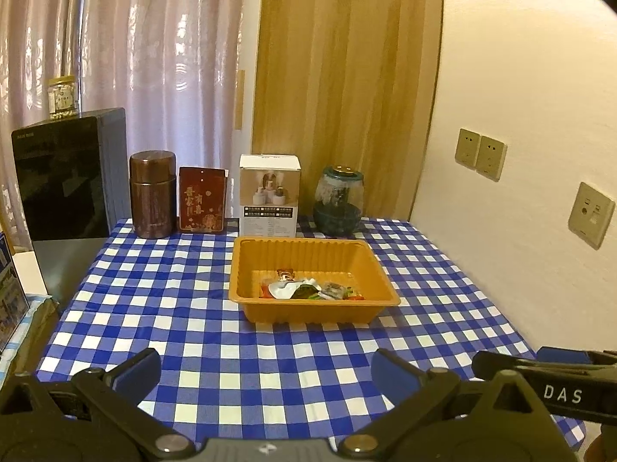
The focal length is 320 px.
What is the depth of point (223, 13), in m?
1.147
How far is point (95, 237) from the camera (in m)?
0.912
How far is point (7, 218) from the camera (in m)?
1.558
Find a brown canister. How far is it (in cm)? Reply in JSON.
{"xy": [151, 170], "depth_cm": 66.3}
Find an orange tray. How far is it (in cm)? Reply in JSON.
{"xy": [343, 261], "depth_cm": 66.2}
